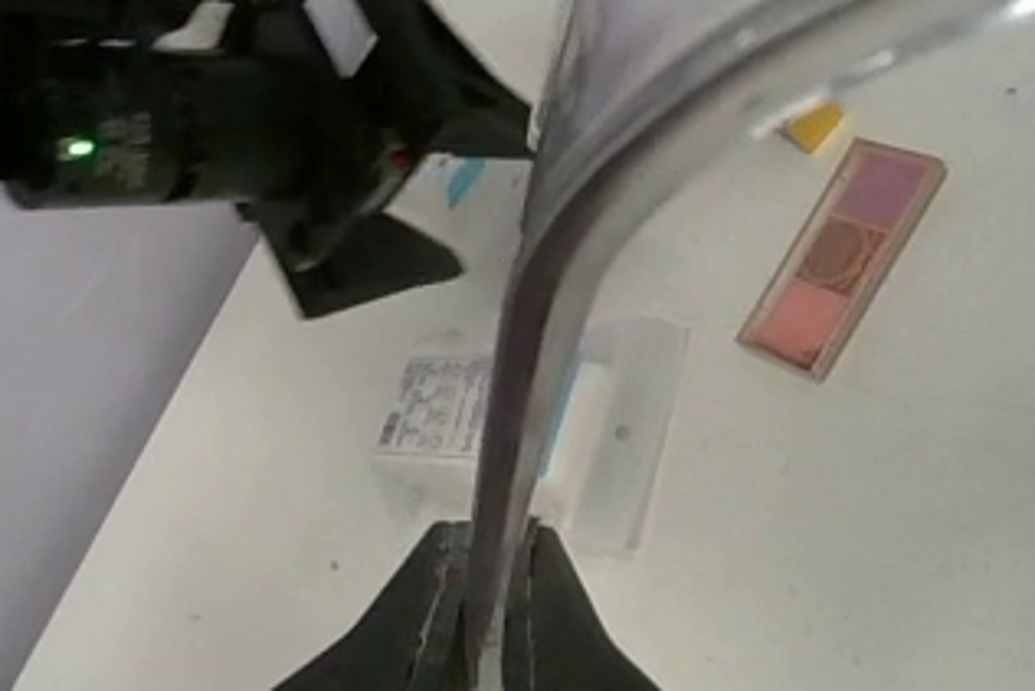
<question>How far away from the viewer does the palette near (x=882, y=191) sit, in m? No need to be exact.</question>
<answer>Estimated at 0.54m.</answer>
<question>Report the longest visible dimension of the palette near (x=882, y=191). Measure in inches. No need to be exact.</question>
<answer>Maybe 4in.</answer>
